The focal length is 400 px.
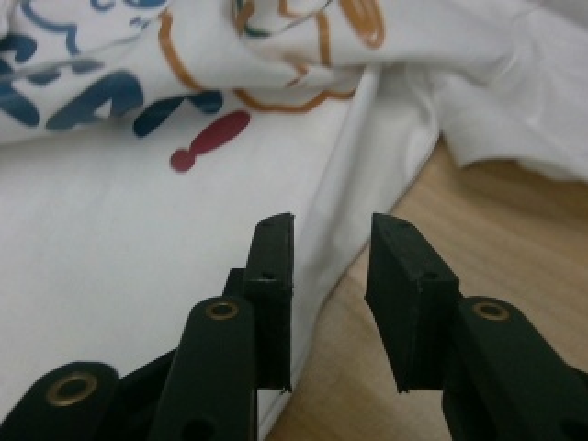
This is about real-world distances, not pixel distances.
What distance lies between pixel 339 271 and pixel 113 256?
73 mm

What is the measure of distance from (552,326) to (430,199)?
2.17 inches

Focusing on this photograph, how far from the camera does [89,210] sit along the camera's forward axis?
0.139 m

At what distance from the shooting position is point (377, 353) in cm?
12.4

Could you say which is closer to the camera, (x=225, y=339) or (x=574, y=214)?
(x=225, y=339)

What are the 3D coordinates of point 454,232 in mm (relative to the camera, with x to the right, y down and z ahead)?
(56, 4, 139)

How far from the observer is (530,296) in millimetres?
129

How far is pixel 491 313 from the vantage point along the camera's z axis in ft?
0.220

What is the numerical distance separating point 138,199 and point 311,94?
73 mm

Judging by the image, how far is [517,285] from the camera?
0.429 ft

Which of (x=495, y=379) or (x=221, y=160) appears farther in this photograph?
(x=221, y=160)

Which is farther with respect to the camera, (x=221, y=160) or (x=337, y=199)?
(x=221, y=160)

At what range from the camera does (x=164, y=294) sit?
12.1cm

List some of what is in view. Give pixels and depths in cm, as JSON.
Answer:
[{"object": "T-shirt", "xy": [92, 267], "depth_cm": 12.9}]

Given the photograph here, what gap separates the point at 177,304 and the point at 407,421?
0.076 metres

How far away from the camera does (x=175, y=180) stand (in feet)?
0.464

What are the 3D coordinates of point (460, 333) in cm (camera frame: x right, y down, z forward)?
(2.7, 1.9, 6.5)

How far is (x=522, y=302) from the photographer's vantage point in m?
0.129
